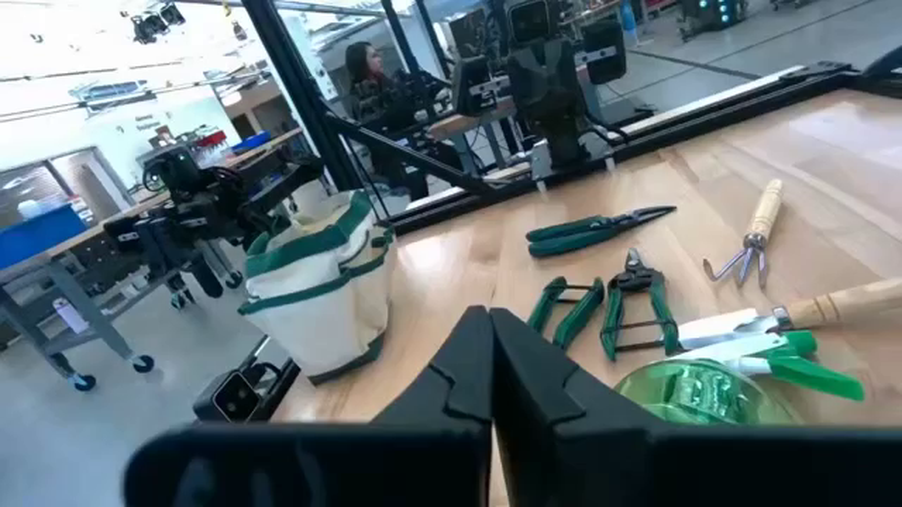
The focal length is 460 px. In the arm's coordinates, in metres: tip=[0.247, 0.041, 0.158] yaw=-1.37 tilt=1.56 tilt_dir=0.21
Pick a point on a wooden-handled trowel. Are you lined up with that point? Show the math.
Wooden-handled trowel: pixel (853, 303)
Where the gripper would land, going straight down: below the image
Offset right in the image ≈ 0.186 m
Offset up in the image ≈ 0.150 m
Image right, in the arm's axes = (cos(yaw), sin(yaw)) = (cos(-1.37), sin(-1.37)) = (0.199, -0.980)
Image up, in the arm's axes = (-sin(yaw), cos(yaw)) = (0.980, 0.199)
Move = offset right · image right + offset up · image up = 0.186 · (0.199, -0.980) + 0.150 · (0.980, 0.199) = (0.184, -0.152) m
Target = tip + move = (0.247, 0.041) + (0.184, -0.152) = (0.431, -0.111) m
Length of the move = √(0.184² + (-0.152)²) = 0.239 m
Lined up (within 0.02 m)? 0.239 ≥ 0.02, so no
